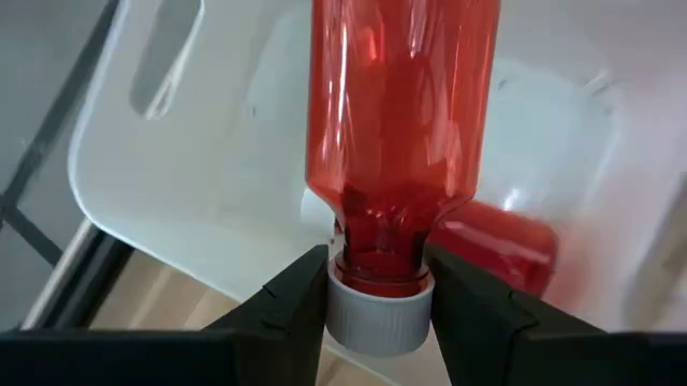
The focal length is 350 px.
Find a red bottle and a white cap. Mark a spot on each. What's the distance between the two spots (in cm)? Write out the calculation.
Red bottle: at (402, 54), depth ≈ 7.5 cm
White cap: at (378, 325), depth ≈ 8.3 cm
Difference in the image plane ≈ 6.2 cm
Depth difference = 8.3 − 7.5 = 0.8 cm
Total distance = √(difference in the image plane² + depth difference²) = √(6.2² + 0.8²) = 6.3 cm
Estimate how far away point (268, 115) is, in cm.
19.0
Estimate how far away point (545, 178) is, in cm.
16.3
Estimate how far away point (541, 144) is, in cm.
16.4
